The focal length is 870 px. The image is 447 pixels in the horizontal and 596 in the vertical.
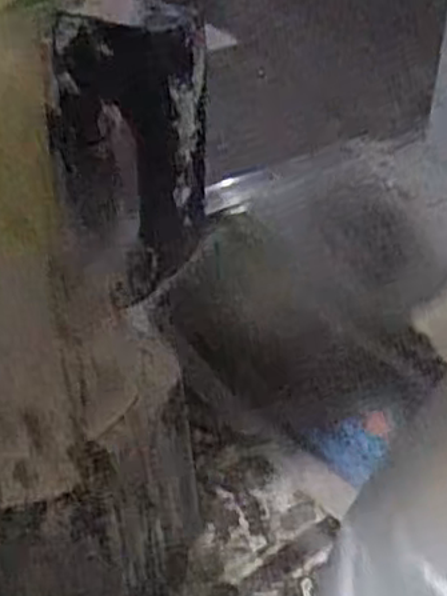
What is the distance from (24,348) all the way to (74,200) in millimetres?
92

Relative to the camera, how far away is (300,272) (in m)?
0.859

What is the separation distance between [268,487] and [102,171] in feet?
1.239

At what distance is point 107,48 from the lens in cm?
35.8

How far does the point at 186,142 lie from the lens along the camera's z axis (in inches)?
14.46

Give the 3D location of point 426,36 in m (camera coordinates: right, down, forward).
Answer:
(0.203, -0.261, 0.885)

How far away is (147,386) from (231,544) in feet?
0.643

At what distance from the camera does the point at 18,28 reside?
1.193 ft

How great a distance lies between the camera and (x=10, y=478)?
484mm

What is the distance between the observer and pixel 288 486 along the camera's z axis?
27.83 inches

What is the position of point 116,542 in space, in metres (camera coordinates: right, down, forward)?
(-0.066, 0.152, 0.531)

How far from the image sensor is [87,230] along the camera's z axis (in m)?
0.439

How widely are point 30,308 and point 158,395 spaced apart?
0.414 feet

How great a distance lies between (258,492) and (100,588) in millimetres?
200

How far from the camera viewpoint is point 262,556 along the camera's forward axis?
66.0cm

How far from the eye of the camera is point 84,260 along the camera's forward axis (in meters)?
0.450

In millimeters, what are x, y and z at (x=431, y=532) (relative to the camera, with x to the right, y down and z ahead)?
(61, 69, 252)

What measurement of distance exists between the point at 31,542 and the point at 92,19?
0.975 ft
